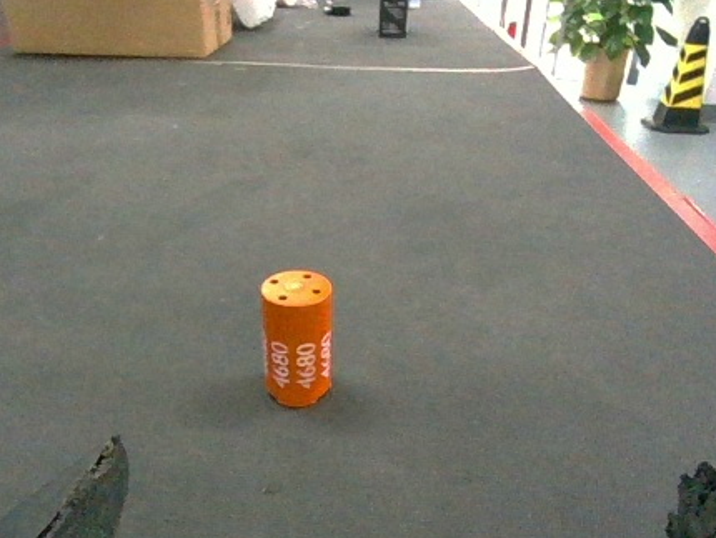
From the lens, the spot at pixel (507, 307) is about 57.6 cm away.
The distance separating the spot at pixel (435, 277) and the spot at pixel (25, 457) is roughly 37.6 cm.
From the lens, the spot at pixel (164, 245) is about 65.3 cm away.
